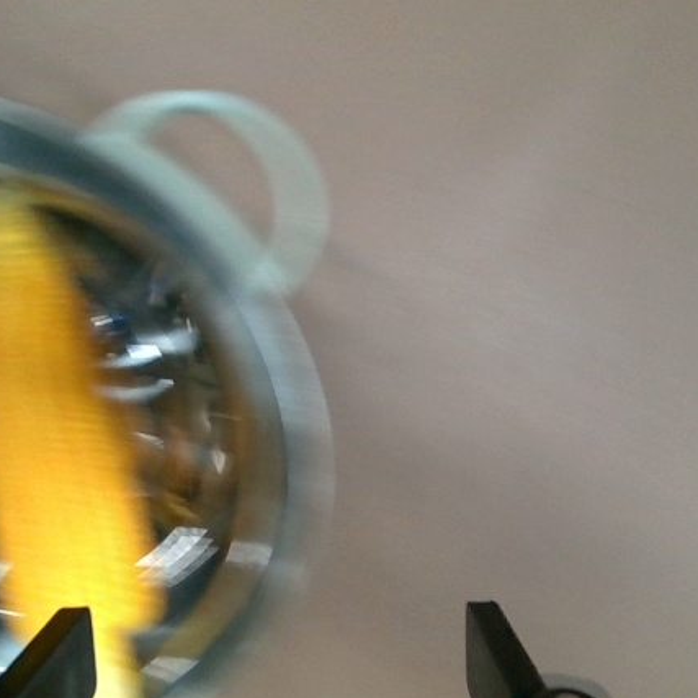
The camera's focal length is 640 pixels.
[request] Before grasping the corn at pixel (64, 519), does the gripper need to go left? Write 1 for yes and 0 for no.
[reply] 1
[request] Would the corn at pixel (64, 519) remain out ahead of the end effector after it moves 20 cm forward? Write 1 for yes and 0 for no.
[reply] 0
